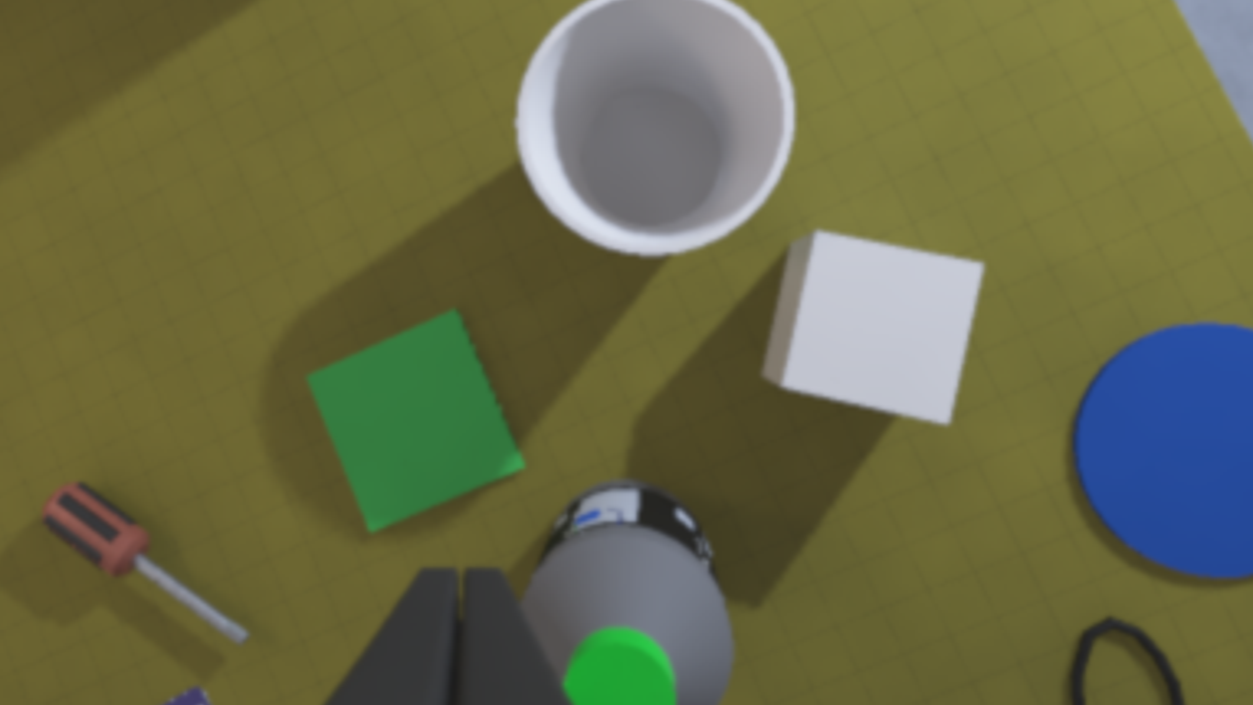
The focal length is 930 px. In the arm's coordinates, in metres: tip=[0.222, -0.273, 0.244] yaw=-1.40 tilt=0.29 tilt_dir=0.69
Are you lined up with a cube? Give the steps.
Cube: at (874, 326)
Going straight down, the gripper lands at: (576, 420)
Offset right in the picture ≈ 0.108 m
Offset up in the picture ≈ 0.041 m
Picture right, in the arm's axes = (cos(yaw), sin(yaw)) = (cos(-1.40), sin(-1.40)) = (0.170, -0.985)
Picture up, in the arm's axes = (-sin(yaw), cos(yaw)) = (0.985, 0.170)
Move = offset right · picture right + offset up · picture up = 0.108 · (0.170, -0.985) + 0.041 · (0.985, 0.170) = (0.059, -0.099) m
Target = tip + move = (0.222, -0.273) + (0.059, -0.099) = (0.281, -0.372) m
Length of the move = √(0.059² + (-0.099)²) = 0.115 m
Lined up (within 0.02 m)? 0.115 ≥ 0.02, so no
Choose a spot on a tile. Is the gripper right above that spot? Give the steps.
Tile: at (414, 421)
Going straight down, the gripper lands at: (576, 420)
Offset right in the picture ≈ -0.070 m
Offset up in the picture ≈ -0.001 m
Picture right, in the arm's axes = (cos(yaw), sin(yaw)) = (cos(-1.40), sin(-1.40)) = (0.170, -0.985)
Picture up, in the arm's axes = (-sin(yaw), cos(yaw)) = (0.985, 0.170)
Move = offset right · picture right + offset up · picture up = -0.070 · (0.170, -0.985) + (-0.001) · (0.985, 0.170) = (-0.013, 0.069) m
Target = tip + move = (0.222, -0.273) + (-0.013, 0.069) = (0.209, -0.204) m
Length of the move = √((-0.013)² + 0.069²) = 0.070 m
Lined up (within 0.02 m)? 0.070 ≥ 0.02, so no
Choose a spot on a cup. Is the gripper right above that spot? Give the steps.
Cup: at (654, 119)
Going straight down, the gripper lands at: (576, 420)
Offset right in the picture ≈ 0.033 m
Offset up in the picture ≈ 0.127 m
Picture right, in the arm's axes = (cos(yaw), sin(yaw)) = (cos(-1.40), sin(-1.40)) = (0.170, -0.985)
Picture up, in the arm's axes = (-sin(yaw), cos(yaw)) = (0.985, 0.170)
Move = offset right · picture right + offset up · picture up = 0.033 · (0.170, -0.985) + 0.127 · (0.985, 0.170) = (0.131, -0.011) m
Target = tip + move = (0.222, -0.273) + (0.131, -0.011) = (0.353, -0.284) m
Length of the move = √(0.131² + (-0.011)²) = 0.131 m
Lined up (within 0.02 m)? 0.131 ≥ 0.02, so no
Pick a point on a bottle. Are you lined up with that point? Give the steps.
Bottle: at (631, 614)
Going straight down, the gripper lands at: (576, 420)
Offset right in the picture ≈ 0.024 m
Offset up in the picture ≈ -0.042 m
Picture right, in the arm's axes = (cos(yaw), sin(yaw)) = (cos(-1.40), sin(-1.40)) = (0.170, -0.985)
Picture up, in the arm's axes = (-sin(yaw), cos(yaw)) = (0.985, 0.170)
Move = offset right · picture right + offset up · picture up = 0.024 · (0.170, -0.985) + (-0.042) · (0.985, 0.170) = (-0.037, -0.031) m
Target = tip + move = (0.222, -0.273) + (-0.037, -0.031) = (0.185, -0.304) m
Length of the move = √((-0.037)² + (-0.031)²) = 0.048 m
Lined up (within 0.02 m)? 0.048 ≥ 0.02, so no
